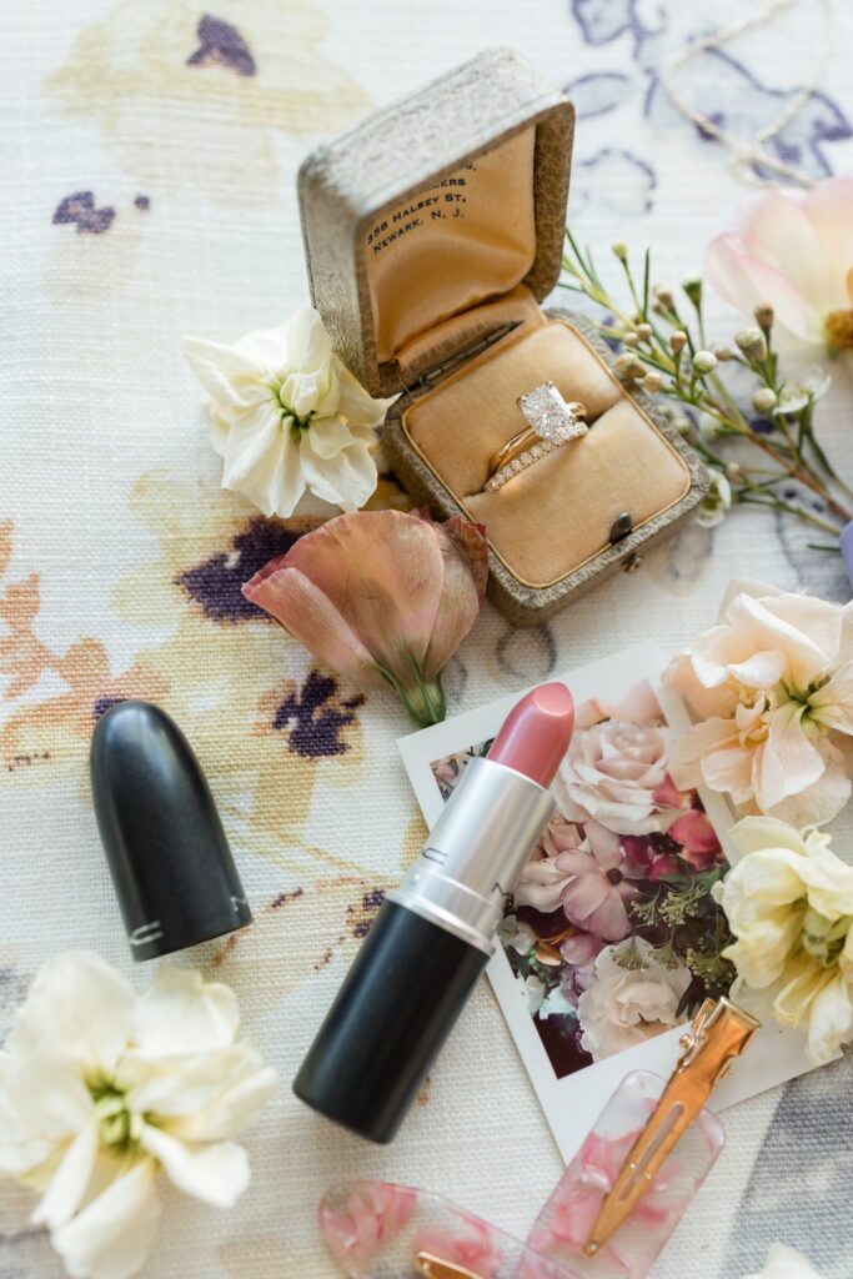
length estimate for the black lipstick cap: 4 cm.
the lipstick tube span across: 2 cm.
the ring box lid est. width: 5 cm.
